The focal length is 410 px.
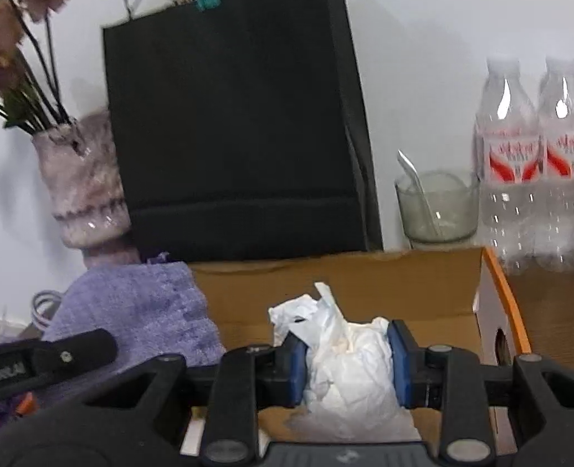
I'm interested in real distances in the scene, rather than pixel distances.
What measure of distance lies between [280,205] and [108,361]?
20.8cm

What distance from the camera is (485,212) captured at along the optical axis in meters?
0.379

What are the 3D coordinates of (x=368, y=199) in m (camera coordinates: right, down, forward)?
(0.075, -0.032, 0.375)

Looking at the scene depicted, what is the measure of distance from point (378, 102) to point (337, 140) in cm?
12.7

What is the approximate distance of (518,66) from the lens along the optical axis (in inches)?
12.71

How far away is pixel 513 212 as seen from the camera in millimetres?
368

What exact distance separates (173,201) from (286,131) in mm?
143

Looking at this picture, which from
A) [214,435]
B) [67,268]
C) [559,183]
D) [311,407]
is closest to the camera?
[214,435]

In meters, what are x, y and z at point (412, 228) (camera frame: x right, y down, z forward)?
(0.122, -0.005, 0.390)

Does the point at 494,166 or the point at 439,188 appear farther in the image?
the point at 439,188

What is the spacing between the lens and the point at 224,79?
34.7cm

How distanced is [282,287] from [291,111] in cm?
16.0

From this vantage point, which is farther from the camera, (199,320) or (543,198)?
(543,198)

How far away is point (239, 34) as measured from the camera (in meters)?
0.328

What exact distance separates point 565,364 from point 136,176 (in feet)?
1.433

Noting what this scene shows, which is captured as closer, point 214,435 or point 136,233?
point 214,435

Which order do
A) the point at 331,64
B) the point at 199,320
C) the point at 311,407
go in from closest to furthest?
the point at 311,407, the point at 199,320, the point at 331,64

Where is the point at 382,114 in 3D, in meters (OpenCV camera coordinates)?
(0.100, -0.128, 0.419)

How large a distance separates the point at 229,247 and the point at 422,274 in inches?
7.30

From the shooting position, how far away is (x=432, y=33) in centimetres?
36.7

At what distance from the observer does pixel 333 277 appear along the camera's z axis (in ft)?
1.198

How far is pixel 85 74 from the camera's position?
1.679 feet

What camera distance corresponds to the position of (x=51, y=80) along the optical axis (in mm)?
372
